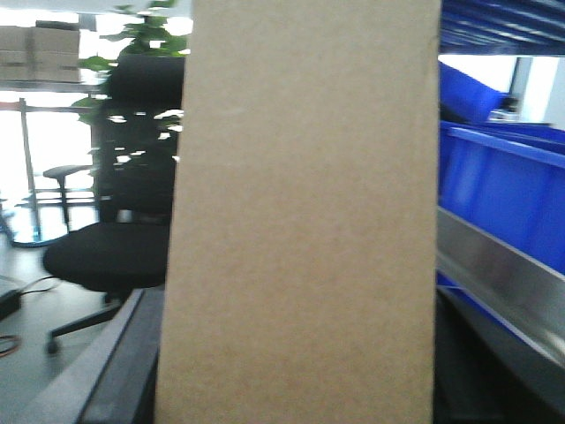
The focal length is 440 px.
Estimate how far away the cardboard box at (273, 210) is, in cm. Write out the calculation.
Actual size ≈ 4.9 cm
Edges: (174, 209), (435, 214)
Size in the image = √((435 − 174)² + (214 − 209)²) = 261 px
Distance from the camera = focal length × actual size ÷ size in the image = 440 × 4.9 ÷ 261 = 8.3 cm
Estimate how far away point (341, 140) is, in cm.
8.3
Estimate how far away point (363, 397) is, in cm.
8.0
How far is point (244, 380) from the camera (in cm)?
8.2
